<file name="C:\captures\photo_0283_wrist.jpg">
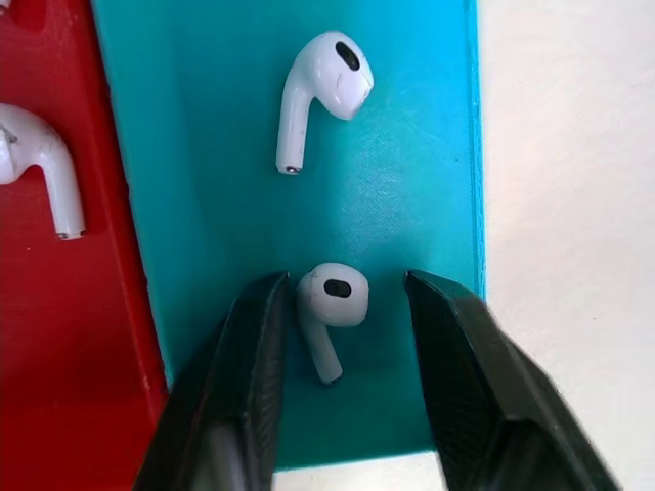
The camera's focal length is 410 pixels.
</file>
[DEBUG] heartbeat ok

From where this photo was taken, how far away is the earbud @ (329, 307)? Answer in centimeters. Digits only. 8.9
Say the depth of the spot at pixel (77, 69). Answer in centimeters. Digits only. 7.4
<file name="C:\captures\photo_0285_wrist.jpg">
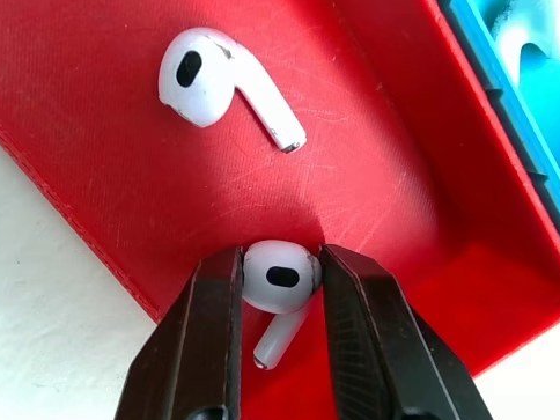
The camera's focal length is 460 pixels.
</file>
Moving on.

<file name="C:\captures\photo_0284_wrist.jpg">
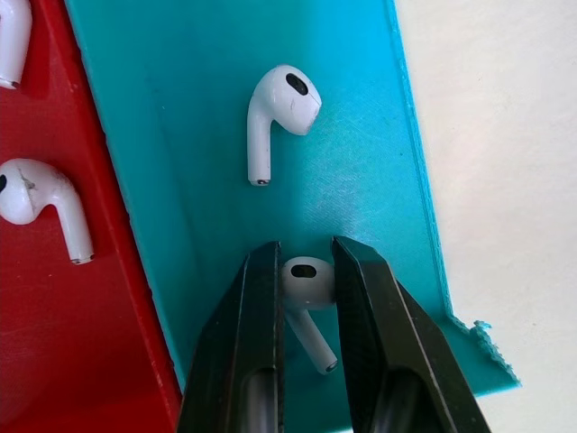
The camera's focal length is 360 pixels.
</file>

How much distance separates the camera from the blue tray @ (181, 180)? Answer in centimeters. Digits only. 9.5
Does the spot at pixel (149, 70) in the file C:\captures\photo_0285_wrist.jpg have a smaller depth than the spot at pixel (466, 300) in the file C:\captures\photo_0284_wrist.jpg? Yep
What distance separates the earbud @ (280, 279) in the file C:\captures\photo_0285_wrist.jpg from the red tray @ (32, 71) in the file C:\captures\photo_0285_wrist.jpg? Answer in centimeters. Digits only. 6.6
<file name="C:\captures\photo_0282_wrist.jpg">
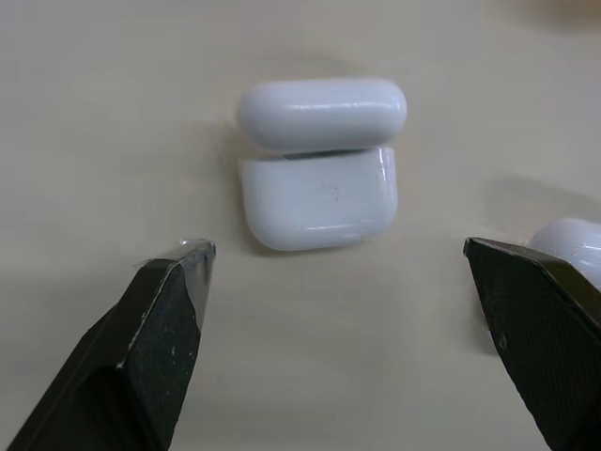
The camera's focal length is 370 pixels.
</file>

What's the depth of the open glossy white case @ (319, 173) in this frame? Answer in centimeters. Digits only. 11.6
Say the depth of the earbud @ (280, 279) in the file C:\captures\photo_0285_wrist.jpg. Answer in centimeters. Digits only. 9.1
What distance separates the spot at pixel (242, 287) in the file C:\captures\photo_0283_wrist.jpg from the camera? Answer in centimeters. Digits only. 9.3
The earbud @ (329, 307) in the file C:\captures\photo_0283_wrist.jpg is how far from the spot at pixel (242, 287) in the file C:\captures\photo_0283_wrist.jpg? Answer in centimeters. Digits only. 2.1
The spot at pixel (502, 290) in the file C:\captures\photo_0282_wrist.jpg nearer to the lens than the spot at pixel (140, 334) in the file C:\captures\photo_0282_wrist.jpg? Nope
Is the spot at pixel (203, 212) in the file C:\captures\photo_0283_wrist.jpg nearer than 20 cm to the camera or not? Yep
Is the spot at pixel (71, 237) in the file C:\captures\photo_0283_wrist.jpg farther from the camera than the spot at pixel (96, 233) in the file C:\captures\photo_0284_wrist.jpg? Nope
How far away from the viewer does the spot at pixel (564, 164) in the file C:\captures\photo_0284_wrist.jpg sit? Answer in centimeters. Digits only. 10.7
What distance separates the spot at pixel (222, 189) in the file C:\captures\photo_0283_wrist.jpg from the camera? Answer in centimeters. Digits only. 8.9
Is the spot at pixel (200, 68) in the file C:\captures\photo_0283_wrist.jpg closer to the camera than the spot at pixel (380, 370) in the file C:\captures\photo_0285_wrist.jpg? Nope
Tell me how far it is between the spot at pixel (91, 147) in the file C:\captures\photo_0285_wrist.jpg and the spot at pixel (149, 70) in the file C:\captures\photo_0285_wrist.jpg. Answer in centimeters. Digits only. 2.0
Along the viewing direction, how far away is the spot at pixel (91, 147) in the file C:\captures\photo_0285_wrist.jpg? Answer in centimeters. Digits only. 9.4
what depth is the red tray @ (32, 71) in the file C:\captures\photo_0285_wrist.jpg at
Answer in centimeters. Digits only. 8.9
